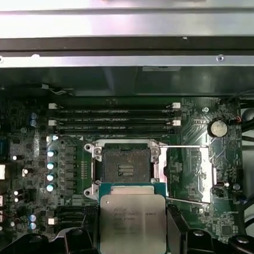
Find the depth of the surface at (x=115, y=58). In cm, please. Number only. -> 14.3
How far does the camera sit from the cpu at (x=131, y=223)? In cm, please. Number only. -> 15.1
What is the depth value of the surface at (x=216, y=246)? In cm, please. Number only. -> 11.0
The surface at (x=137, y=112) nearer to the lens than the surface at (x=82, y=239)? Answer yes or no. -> No.
